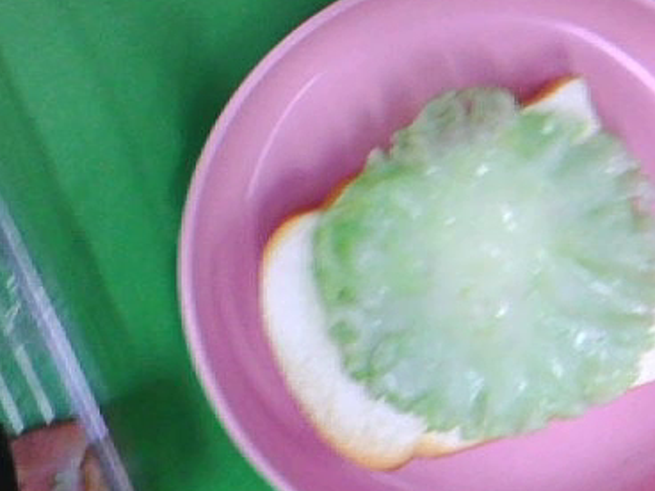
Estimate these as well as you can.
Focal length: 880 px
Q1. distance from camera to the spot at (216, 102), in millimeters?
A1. About 305 millimeters.

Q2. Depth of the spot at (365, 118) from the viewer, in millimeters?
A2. Close to 300 millimeters.

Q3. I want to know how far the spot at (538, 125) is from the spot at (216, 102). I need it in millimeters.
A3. My estimate is 110 millimeters.

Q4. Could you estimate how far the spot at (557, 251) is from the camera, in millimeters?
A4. I'd estimate 286 millimeters.

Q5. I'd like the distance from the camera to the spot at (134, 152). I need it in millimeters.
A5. That's 306 millimeters.

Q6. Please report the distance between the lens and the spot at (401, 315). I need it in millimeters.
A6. About 286 millimeters from the camera.

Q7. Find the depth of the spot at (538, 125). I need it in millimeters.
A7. 286 millimeters from the camera.

